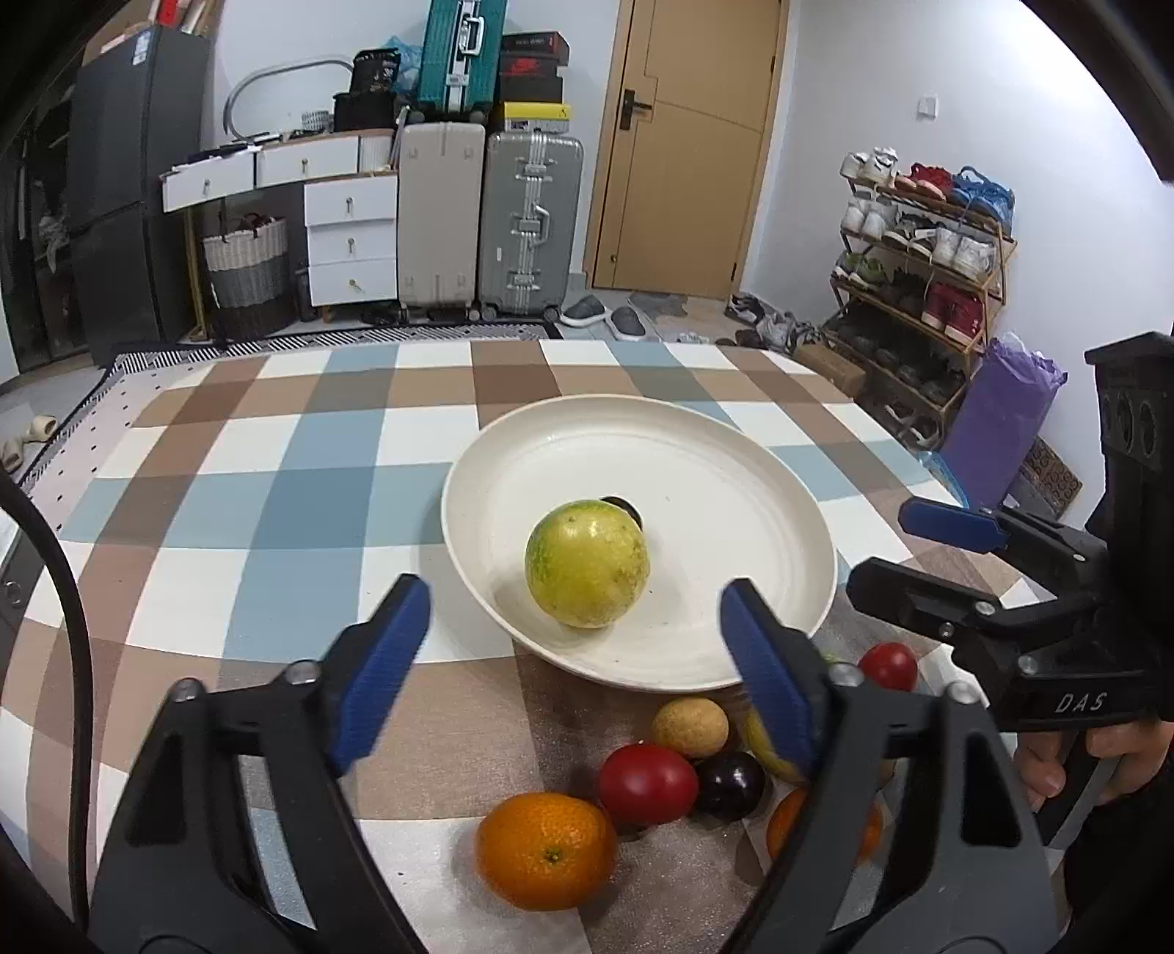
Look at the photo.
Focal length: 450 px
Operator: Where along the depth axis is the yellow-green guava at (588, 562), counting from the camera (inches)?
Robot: 6.0 inches from the camera.
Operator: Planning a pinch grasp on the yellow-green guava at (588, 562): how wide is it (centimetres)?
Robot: About 4.6 centimetres across.
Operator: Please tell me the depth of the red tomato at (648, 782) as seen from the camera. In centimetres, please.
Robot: It's 11.0 centimetres away.
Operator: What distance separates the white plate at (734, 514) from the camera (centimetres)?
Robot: Estimated at 24.8 centimetres.
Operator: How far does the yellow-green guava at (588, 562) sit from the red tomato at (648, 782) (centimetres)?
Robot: That's roughly 7.8 centimetres.
